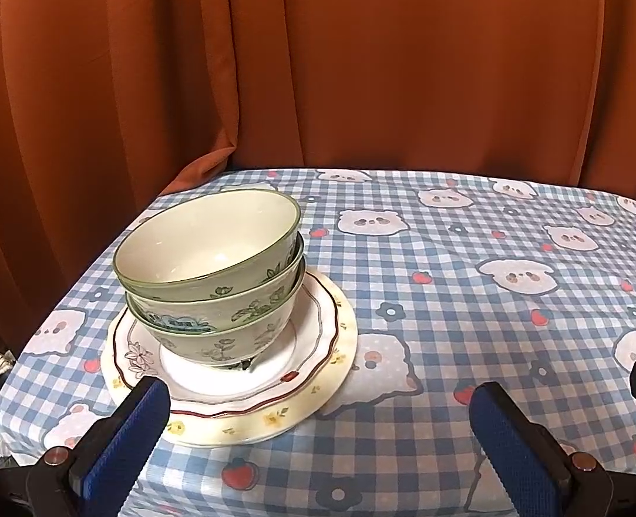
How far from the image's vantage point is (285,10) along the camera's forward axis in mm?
494

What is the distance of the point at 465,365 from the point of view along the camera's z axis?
11.33 inches

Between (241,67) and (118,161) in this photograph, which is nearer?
(241,67)

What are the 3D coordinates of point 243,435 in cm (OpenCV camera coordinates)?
(-4.5, 10.5, 19.5)

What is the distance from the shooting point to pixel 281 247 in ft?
0.653

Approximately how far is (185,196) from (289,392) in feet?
1.560

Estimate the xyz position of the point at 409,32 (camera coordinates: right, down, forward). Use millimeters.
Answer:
(155, -386, 516)

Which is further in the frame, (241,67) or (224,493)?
(241,67)

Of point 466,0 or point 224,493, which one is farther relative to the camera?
point 466,0

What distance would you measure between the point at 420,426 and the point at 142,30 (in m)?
0.697

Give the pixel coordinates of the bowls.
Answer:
(211, 271)

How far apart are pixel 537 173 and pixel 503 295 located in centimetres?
43.7

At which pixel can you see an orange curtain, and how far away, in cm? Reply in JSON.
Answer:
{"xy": [373, 42], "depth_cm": 53.1}

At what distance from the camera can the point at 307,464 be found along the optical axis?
21.8cm

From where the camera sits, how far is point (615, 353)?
0.279 meters

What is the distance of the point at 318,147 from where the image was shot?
659 millimetres

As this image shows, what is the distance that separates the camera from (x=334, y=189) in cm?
60.2

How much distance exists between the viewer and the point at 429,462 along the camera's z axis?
215 millimetres

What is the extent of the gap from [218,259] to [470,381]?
0.228m
